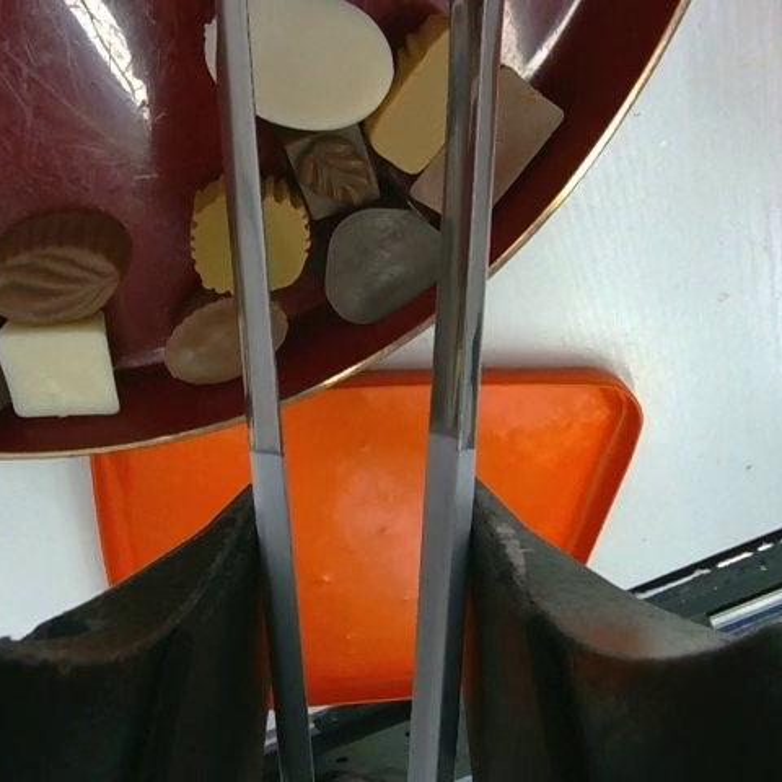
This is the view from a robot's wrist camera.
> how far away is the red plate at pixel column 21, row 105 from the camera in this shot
Somewhere near 6.2 inches.
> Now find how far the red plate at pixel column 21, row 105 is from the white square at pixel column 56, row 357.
Roughly 2.4 inches in a straight line.
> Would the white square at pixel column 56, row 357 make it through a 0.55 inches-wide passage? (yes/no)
no
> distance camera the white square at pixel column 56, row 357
Its depth is about 7.1 inches.
